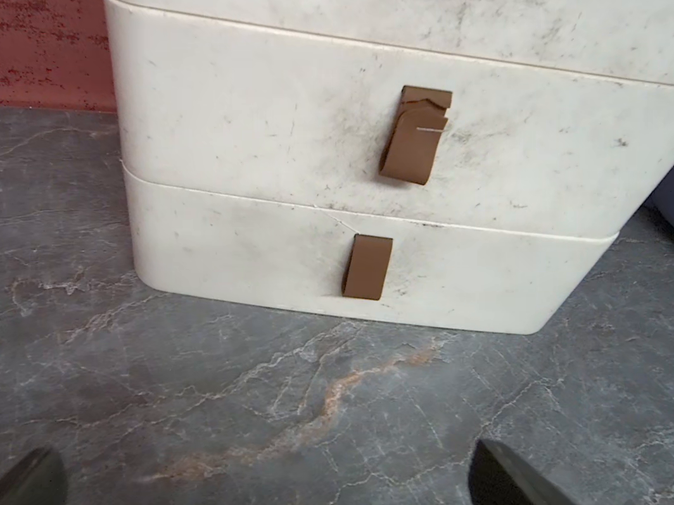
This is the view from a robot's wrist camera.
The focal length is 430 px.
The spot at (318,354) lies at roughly 24.9 cm from the camera.
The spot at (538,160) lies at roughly 20.9 cm from the camera.
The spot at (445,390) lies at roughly 25.5 cm from the camera.
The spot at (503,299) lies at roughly 27.2 cm from the camera.
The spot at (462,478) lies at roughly 22.3 cm from the camera.
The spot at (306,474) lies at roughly 20.3 cm from the camera.
